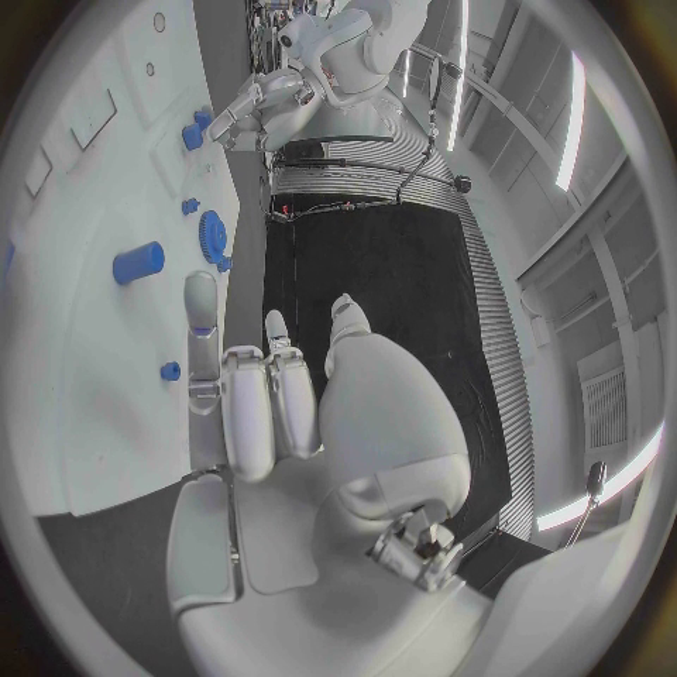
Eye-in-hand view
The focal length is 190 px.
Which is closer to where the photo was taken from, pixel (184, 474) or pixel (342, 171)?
Pixel (184, 474).
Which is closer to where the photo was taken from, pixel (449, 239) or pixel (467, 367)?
Pixel (467, 367).
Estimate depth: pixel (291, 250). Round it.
97 centimetres.
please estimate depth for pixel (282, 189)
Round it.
102 centimetres.
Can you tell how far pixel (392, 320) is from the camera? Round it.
94 centimetres.
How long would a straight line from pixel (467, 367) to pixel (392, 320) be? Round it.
51 centimetres.
